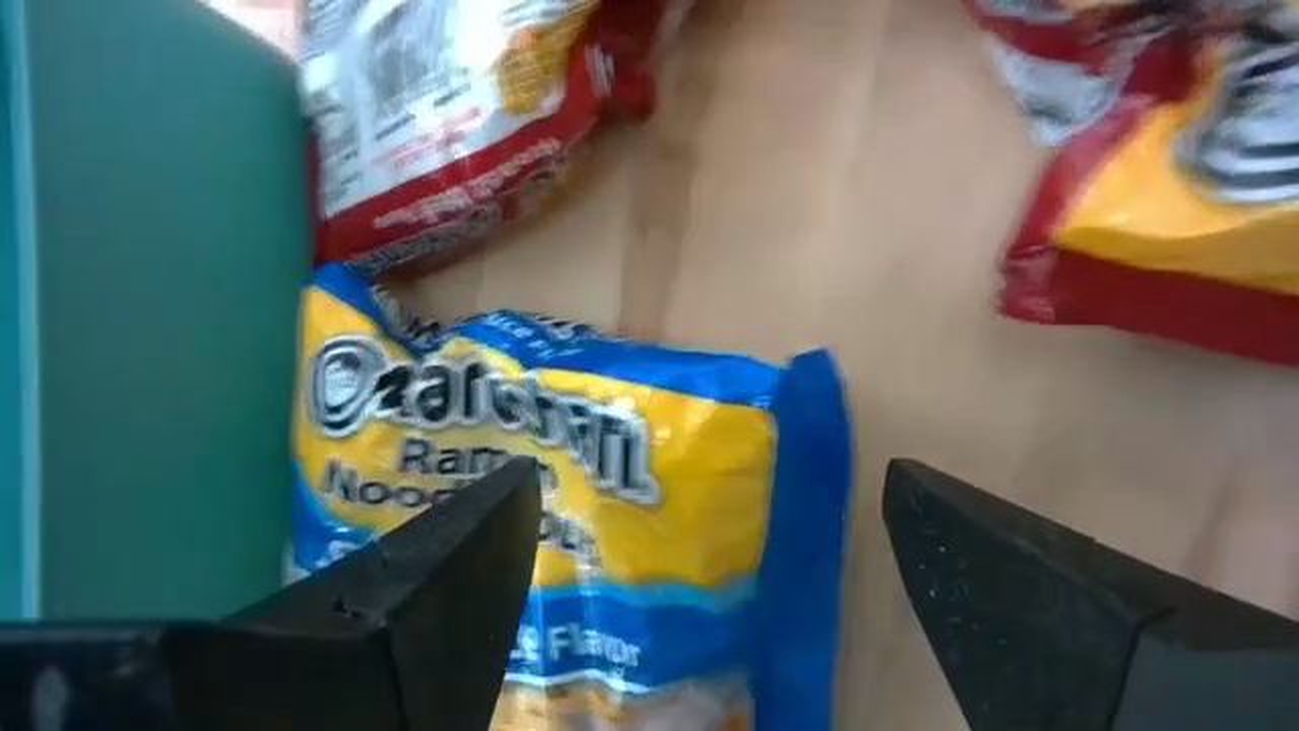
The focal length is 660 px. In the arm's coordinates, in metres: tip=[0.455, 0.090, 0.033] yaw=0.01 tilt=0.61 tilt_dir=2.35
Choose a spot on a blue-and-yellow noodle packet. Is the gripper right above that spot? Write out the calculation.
Blue-and-yellow noodle packet: at (607, 439)
Going straight down, the gripper lands at: (716, 485)
Gap right in the picture ≈ -0.017 m
Gap up in the picture ≈ 0.007 m
Picture right, in the arm's axes = (cos(yaw), sin(yaw)) = (cos(0.01), sin(0.01)) = (1.000, 0.010)
Picture up, in the arm's axes = (-sin(yaw), cos(yaw)) = (-0.010, 1.000)
Move = gap right · picture right + gap up · picture up = -0.017 · (1.000, 0.010) + 0.007 · (-0.010, 1.000) = (-0.017, 0.007) m
New position = tip + move = (0.455, 0.090) + (-0.017, 0.007) = (0.438, 0.097) m
Length of the move = √((-0.017)² + 0.007²) = 0.018 m
Lined up (within 0.02 m)? 0.018 < 0.02, so yes
